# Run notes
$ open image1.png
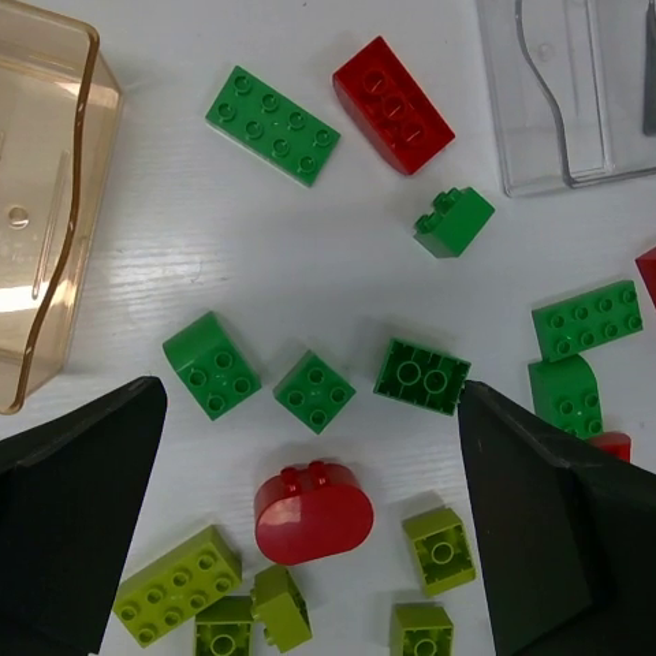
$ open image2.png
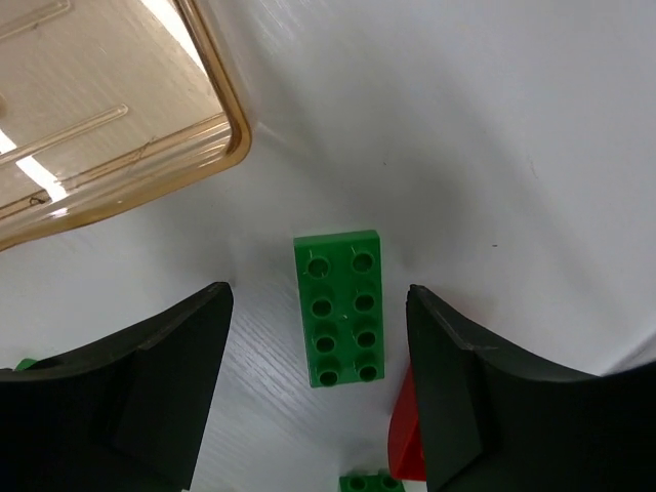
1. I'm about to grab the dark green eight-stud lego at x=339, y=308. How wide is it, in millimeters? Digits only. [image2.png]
31
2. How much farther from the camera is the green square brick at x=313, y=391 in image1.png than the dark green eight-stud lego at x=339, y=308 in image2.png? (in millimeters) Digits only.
130
